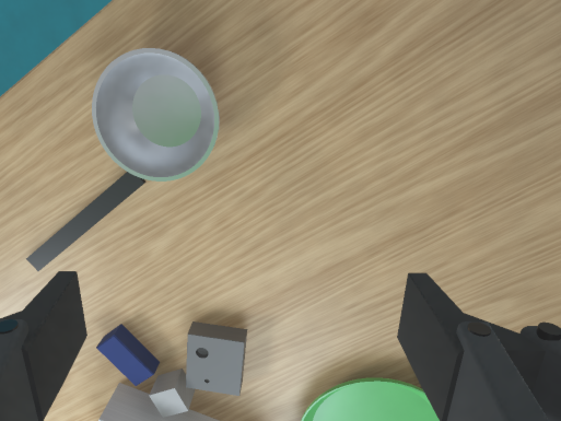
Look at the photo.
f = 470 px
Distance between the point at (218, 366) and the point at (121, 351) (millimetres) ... 104
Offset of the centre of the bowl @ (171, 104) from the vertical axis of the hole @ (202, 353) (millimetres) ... 242
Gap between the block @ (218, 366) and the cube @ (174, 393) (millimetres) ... 6
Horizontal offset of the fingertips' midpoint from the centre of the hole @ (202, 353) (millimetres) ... 245
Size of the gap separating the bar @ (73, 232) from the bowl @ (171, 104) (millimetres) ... 20
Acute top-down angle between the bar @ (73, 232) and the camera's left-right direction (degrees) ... 38
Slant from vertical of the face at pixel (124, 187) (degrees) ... 90
